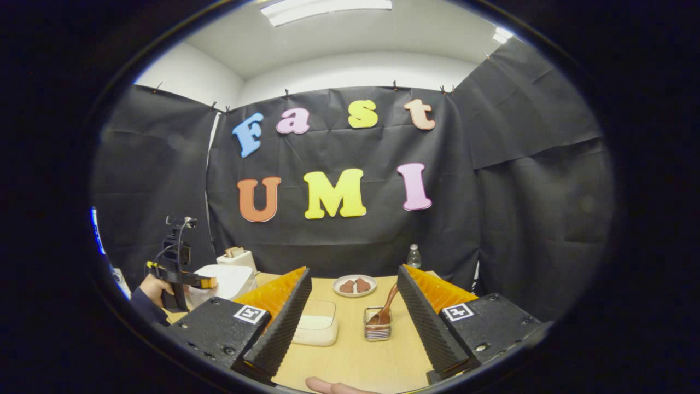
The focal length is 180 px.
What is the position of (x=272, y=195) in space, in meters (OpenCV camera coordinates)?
(-0.501, -0.041, 1.035)

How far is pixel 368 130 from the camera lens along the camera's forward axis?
3.355ft

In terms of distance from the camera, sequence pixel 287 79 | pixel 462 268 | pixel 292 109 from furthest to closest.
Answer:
pixel 287 79
pixel 292 109
pixel 462 268

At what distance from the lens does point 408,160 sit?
100.4cm

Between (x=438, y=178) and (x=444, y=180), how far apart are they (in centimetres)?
4.6

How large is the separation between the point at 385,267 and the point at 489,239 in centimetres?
69.6

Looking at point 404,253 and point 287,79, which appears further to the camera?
point 287,79

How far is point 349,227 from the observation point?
3.302 feet

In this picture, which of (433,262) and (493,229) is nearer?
(493,229)

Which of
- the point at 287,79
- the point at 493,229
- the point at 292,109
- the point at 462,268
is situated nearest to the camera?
the point at 493,229

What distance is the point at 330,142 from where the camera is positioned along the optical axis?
1.044 meters

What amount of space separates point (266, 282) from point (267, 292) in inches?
35.25

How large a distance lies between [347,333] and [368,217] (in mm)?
717

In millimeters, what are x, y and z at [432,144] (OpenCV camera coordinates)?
(507, -401, 965)

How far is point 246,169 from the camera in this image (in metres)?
1.025

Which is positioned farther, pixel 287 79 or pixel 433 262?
pixel 287 79

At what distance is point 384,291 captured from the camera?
0.693 meters

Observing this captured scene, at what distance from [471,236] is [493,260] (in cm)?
25.0

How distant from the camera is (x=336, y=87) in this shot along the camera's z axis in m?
1.058

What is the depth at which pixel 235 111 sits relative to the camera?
1.013 metres

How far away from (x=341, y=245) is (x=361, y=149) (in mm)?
662

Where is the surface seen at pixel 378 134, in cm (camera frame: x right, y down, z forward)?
(17.3, -47.3, 102.4)

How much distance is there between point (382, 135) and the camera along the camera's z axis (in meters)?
1.027
